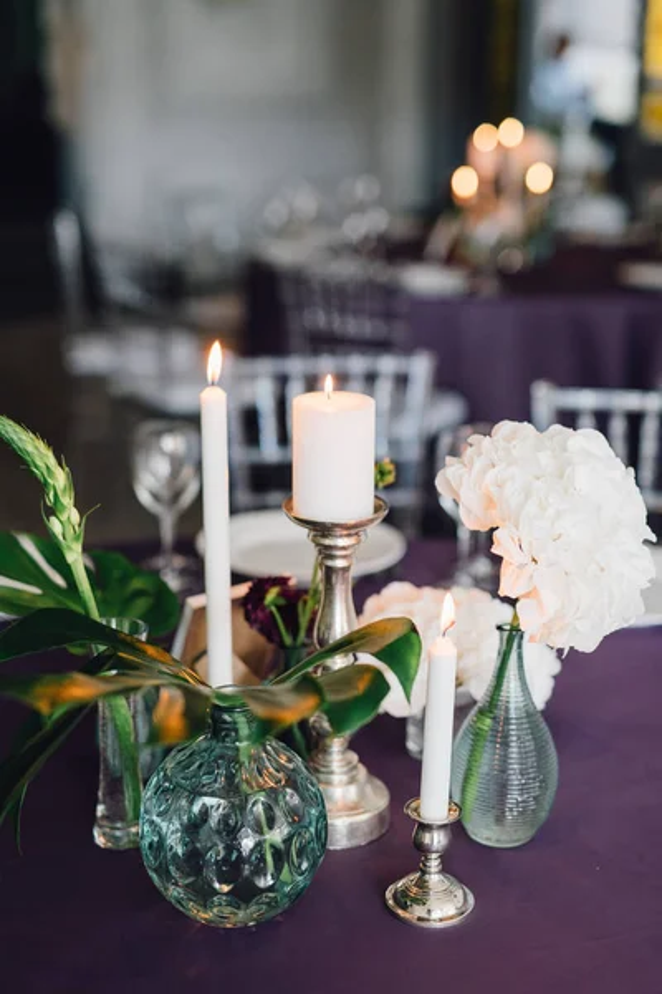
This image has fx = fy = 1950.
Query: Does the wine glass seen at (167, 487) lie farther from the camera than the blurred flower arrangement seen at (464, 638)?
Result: yes
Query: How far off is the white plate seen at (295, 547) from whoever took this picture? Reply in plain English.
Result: The camera sees the white plate seen at (295, 547) at a depth of 2.36 m.
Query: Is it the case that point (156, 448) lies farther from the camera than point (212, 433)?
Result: yes
